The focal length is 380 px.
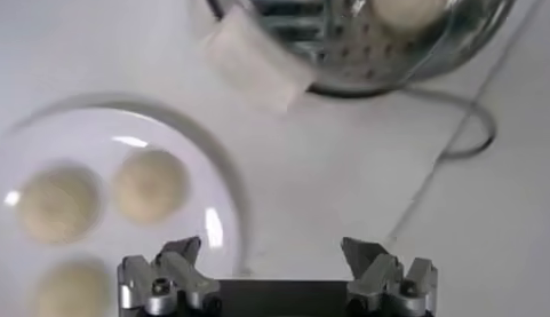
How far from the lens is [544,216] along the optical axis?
1.908ft

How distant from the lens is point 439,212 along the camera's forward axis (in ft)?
1.758

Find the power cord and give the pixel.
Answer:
[493, 127]

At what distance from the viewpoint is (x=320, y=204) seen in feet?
1.630

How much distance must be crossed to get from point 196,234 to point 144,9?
0.277 m

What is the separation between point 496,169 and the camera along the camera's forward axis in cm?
55.8

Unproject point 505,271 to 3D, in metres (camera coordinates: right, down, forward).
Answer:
(0.333, 0.164, 0.557)

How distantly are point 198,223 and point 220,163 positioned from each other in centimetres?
7.8

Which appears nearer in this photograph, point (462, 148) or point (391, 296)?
point (391, 296)

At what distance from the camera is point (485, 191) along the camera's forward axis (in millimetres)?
555

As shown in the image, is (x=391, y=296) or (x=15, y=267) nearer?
(x=391, y=296)

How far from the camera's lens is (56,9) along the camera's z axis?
414 millimetres

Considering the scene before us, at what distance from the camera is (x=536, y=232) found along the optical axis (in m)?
0.576

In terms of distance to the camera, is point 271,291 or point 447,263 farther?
point 447,263

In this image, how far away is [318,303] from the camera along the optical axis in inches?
5.96

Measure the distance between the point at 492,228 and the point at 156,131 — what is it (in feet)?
1.595

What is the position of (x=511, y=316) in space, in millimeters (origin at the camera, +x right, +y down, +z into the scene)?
(340, 227, 556)

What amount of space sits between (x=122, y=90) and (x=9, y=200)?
0.561 feet
